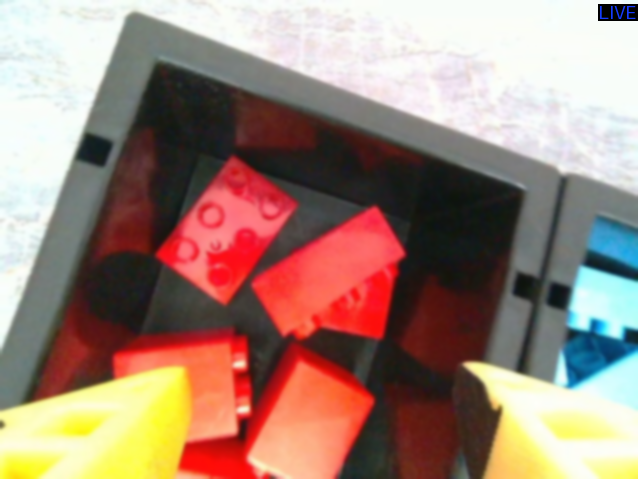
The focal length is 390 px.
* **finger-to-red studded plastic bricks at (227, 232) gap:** 2.8 inches.
